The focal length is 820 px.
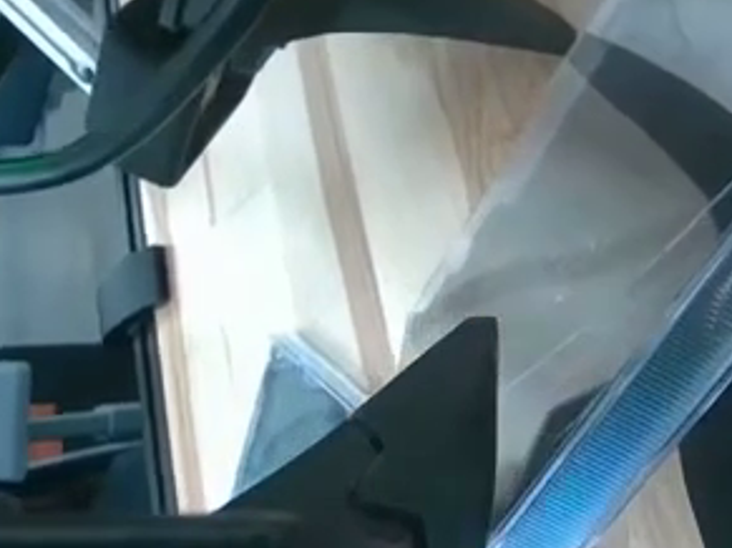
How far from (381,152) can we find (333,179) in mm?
24

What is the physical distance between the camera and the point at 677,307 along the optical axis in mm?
83

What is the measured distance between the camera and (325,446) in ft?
0.239

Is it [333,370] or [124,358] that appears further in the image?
[124,358]

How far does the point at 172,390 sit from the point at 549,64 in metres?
0.213

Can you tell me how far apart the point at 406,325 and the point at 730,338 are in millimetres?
161

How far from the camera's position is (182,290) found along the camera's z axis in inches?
13.67

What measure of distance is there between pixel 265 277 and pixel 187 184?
7.2 cm

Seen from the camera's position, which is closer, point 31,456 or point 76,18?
point 76,18

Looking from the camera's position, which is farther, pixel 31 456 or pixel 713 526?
pixel 31 456

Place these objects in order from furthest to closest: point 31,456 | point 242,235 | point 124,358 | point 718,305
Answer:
point 31,456
point 124,358
point 242,235
point 718,305

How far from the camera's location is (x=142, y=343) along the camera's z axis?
1.209 ft

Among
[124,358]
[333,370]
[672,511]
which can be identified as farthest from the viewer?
[124,358]

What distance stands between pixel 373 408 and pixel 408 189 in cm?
16.9

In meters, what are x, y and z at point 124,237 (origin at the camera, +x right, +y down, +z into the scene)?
(-0.104, -0.017, 0.385)

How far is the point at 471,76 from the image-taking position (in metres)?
0.225

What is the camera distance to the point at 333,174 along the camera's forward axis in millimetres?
273

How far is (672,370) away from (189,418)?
0.899 feet

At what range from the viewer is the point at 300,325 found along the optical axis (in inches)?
11.13

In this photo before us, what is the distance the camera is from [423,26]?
0.615 ft

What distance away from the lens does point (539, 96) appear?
0.201 meters

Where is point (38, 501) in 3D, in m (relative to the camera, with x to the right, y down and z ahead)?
(-0.274, 0.193, 0.775)

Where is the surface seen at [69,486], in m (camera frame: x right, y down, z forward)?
(-0.263, 0.190, 0.814)
